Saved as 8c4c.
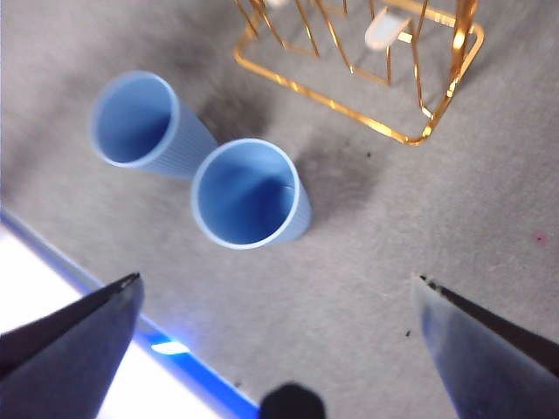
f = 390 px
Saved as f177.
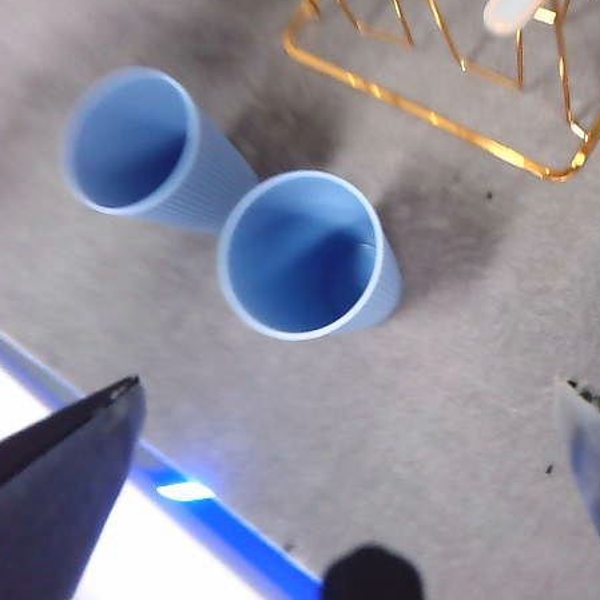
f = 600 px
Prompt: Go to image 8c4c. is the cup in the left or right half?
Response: Left.

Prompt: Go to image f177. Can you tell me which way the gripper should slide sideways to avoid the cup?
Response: Right.

